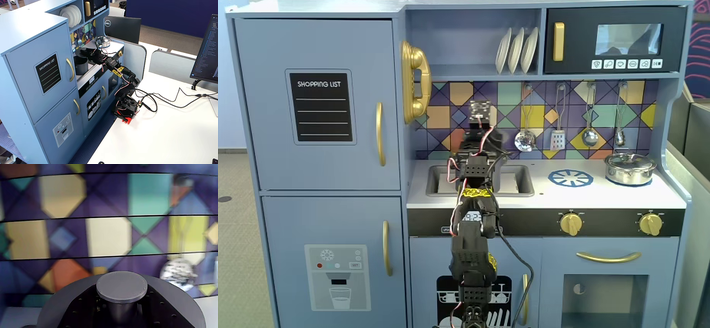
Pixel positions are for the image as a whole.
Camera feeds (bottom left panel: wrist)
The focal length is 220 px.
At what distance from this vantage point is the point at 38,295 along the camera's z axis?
0.333 m

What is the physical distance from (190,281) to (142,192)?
15.0cm

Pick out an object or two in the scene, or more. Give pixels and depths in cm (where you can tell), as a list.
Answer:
- coloured tile backsplash (101, 232): 30.7 cm
- lid (122, 285)

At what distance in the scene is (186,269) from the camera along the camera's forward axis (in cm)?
32.8

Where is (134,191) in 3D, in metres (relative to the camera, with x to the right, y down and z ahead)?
(0.024, -0.070, 0.293)

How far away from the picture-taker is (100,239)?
12.20 inches

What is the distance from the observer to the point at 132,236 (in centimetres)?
31.4

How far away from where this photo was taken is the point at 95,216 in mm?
298

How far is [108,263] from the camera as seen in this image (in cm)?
32.4

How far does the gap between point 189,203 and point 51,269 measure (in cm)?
21.8

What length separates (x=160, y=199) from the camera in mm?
300

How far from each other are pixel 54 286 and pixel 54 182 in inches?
5.91

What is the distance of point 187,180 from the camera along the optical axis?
295 millimetres

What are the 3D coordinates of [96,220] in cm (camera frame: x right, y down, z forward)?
(-2.8, -3.3, 30.1)

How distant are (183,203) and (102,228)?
11.8 cm
